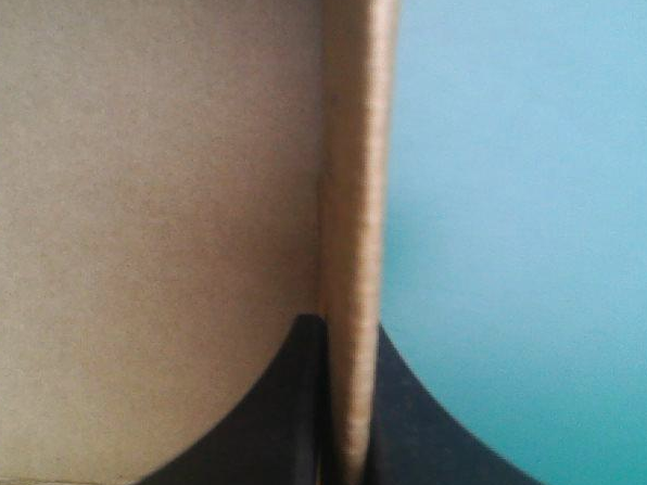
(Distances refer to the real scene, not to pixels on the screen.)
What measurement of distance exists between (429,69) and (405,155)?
3.0cm

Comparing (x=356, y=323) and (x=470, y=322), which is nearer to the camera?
(x=356, y=323)

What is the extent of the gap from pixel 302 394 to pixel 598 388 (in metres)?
0.167

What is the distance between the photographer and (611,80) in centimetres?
18.5

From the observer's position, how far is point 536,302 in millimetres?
200

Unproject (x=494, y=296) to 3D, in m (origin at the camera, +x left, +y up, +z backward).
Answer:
(-0.063, -0.020, -0.198)

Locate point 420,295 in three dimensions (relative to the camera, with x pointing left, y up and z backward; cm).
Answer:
(-3.5, -1.9, -19.7)

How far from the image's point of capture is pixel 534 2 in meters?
0.179

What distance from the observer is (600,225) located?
196mm

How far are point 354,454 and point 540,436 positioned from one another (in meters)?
0.155

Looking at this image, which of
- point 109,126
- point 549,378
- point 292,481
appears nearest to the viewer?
point 292,481

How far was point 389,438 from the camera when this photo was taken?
0.074 meters

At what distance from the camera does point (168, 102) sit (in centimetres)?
14.7

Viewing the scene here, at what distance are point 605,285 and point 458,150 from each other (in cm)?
7.6

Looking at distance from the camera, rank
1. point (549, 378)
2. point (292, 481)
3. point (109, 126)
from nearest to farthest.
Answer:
point (292, 481) < point (109, 126) < point (549, 378)

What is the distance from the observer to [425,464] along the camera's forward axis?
0.068 m

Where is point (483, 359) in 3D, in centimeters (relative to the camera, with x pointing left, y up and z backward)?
(-6.0, -4.4, -20.3)

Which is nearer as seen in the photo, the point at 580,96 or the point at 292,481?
the point at 292,481

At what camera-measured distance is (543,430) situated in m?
0.211

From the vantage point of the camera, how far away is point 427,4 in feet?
0.581

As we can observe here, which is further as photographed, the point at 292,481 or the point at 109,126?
the point at 109,126

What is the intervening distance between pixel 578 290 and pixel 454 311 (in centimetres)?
4.7

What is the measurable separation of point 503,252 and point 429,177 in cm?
3.9
